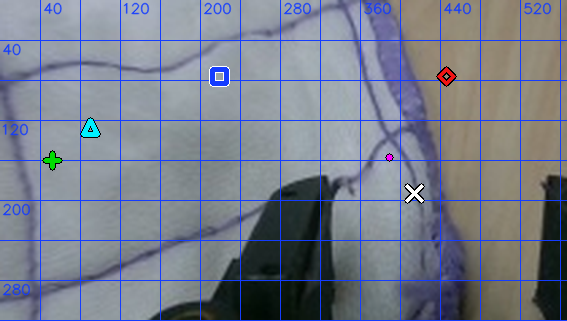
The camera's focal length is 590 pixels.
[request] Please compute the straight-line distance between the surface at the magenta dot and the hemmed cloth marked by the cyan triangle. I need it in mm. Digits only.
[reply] 69
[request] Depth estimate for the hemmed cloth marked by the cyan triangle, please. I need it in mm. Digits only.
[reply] 145
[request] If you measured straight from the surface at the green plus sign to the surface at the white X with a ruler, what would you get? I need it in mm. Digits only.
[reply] 81
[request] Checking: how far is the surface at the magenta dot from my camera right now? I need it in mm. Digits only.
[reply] 135
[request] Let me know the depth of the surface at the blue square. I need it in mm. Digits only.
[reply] 148
